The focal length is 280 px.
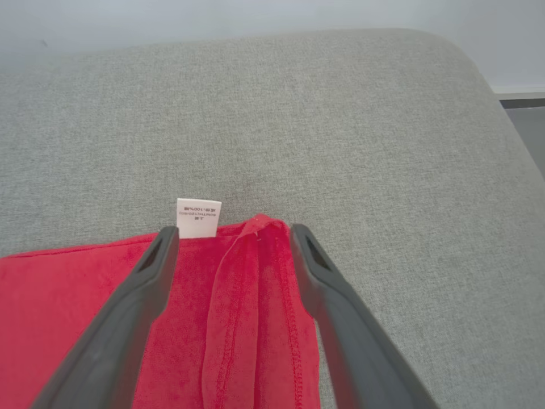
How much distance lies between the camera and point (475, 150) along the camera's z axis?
0.847 feet

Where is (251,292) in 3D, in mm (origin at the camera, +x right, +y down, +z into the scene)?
(-13, 54, 168)

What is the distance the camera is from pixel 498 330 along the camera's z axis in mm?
194

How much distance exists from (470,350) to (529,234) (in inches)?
4.42

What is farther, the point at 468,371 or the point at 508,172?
the point at 508,172

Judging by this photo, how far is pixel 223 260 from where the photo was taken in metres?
0.173

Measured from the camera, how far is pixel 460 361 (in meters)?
0.181

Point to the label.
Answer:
(199, 216)

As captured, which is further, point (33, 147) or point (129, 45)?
point (129, 45)

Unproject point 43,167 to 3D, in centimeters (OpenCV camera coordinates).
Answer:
(-17.0, -2.8, 19.2)

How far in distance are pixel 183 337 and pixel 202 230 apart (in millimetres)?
66

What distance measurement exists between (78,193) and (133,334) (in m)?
0.167

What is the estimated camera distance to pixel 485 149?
0.859 feet

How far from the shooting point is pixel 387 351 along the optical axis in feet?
0.202

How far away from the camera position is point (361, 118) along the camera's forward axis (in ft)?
0.821

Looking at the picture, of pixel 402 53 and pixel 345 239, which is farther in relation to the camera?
pixel 402 53

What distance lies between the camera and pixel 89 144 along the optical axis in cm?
20.5

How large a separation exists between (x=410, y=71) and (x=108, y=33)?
39.9cm
